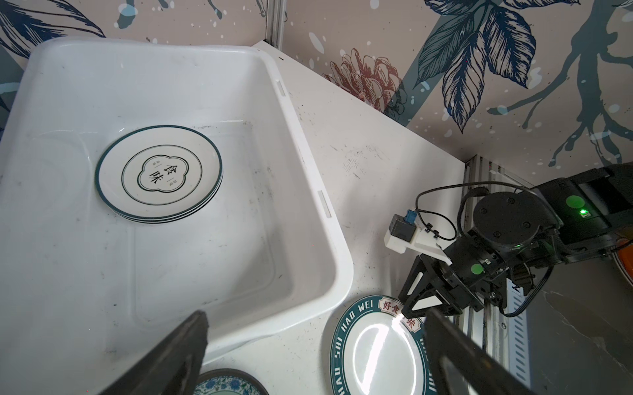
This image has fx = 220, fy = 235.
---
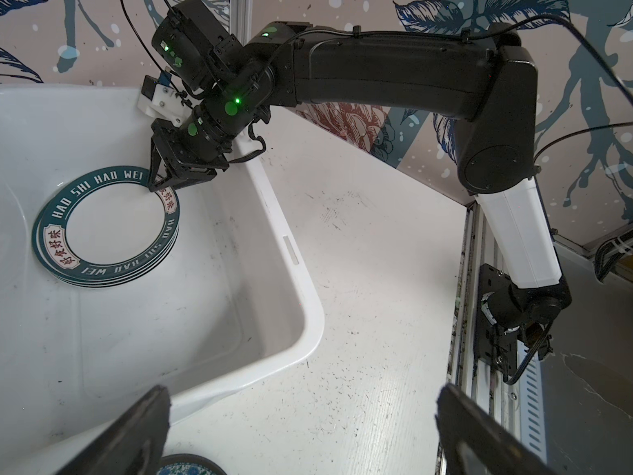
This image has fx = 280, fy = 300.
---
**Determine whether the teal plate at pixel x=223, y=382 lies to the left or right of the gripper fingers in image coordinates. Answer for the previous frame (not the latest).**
left

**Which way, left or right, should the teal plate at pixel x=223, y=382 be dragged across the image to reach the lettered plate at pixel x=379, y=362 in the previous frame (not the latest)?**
right

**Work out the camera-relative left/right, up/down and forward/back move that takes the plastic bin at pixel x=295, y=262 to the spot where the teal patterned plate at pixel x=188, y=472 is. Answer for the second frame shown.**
11.6 centimeters left, then 21.5 centimeters down, then 0.1 centimeters forward

